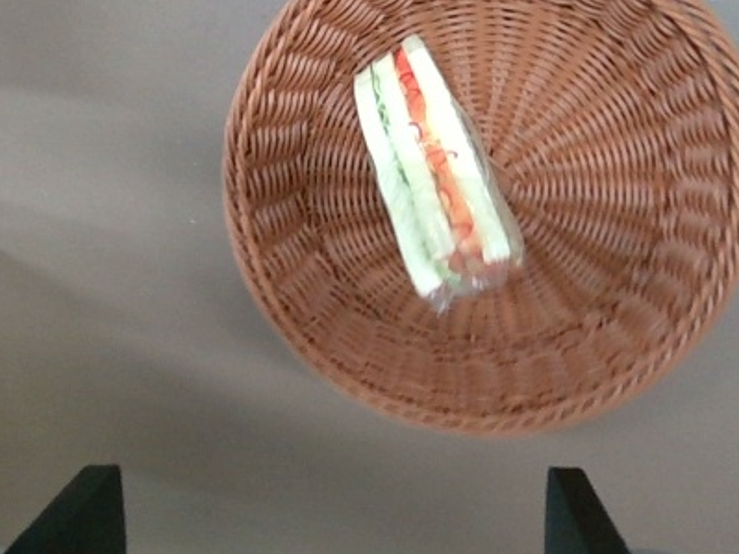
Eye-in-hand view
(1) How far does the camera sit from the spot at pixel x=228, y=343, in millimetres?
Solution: 504
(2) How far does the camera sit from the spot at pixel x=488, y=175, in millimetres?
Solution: 362
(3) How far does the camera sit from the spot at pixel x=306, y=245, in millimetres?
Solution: 454
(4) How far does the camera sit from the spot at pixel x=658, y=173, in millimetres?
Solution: 414
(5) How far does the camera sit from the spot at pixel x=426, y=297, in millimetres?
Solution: 332
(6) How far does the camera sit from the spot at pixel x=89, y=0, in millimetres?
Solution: 444
